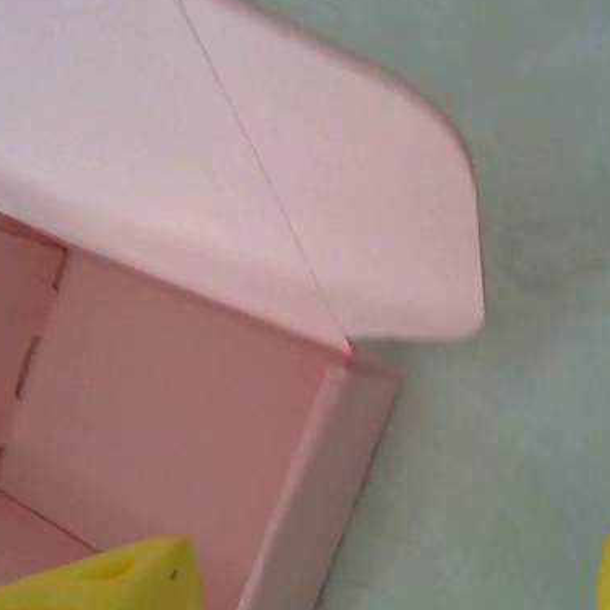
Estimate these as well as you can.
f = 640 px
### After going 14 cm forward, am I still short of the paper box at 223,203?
no

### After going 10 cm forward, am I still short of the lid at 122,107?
no

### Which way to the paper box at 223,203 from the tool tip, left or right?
left

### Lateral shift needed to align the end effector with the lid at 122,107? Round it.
left by 5 cm

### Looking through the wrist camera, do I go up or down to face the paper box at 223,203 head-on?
up

